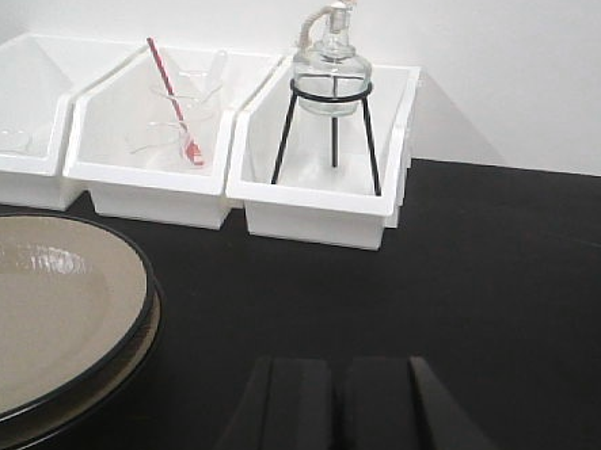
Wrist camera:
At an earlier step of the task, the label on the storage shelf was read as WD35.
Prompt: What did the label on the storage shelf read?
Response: The label on the storage shelf read WD35.

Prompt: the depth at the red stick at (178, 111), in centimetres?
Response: 75.9 cm.

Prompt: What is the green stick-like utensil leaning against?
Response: The stick-like utensil is red rather than green, and it is leaning inside a white bin.

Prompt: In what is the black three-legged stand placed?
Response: In a white bin

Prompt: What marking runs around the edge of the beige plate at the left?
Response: A dark rim

